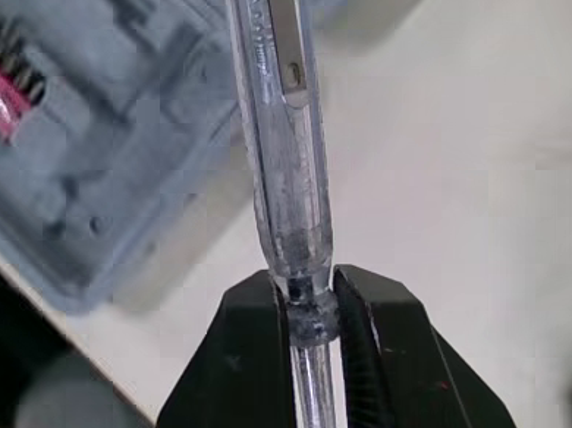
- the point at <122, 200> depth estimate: 20.2 cm
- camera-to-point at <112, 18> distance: 18.9 cm
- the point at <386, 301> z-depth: 8.0 cm
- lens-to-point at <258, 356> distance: 7.1 cm
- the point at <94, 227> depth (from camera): 20.8 cm
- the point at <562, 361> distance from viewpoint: 17.4 cm
